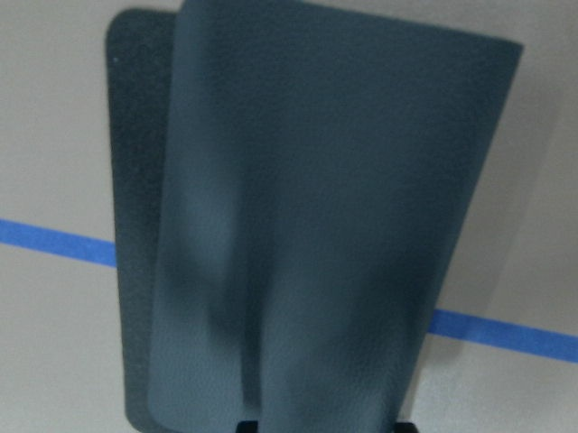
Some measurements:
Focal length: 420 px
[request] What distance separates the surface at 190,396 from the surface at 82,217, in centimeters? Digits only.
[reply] 8.0
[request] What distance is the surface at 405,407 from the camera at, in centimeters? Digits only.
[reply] 15.9
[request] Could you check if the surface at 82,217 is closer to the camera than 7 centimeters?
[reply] No.
